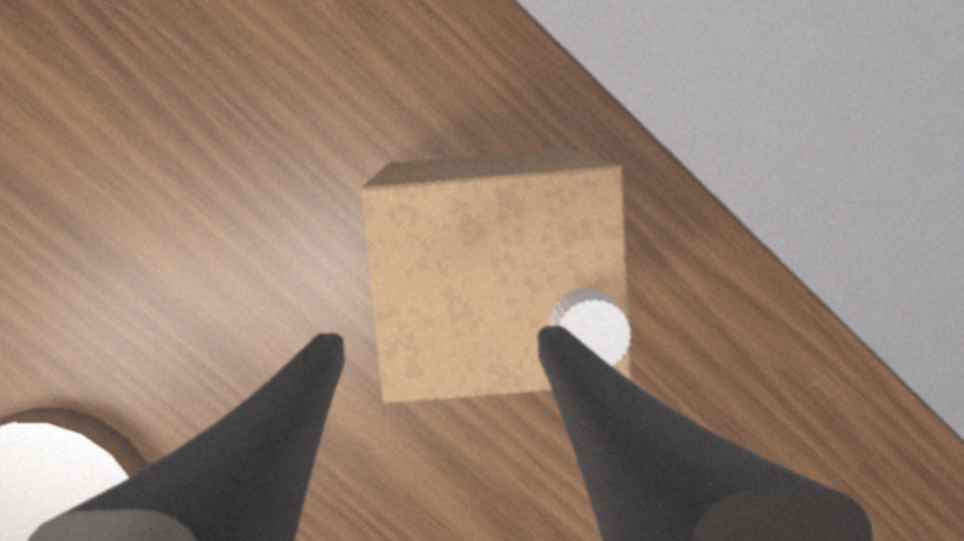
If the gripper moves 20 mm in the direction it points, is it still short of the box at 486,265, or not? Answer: Yes
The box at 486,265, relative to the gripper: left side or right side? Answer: Right
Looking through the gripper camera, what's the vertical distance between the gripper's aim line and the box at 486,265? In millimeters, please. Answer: Up 9 mm
